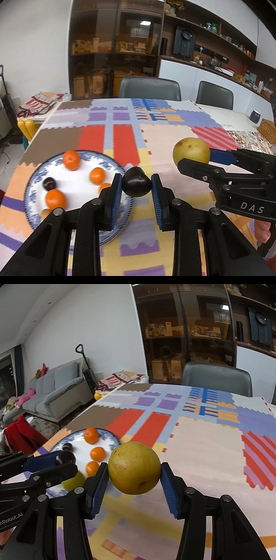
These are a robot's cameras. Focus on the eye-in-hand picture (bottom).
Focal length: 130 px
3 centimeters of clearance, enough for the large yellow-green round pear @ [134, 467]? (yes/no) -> no
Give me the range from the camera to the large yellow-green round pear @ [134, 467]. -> around 10.0 centimeters
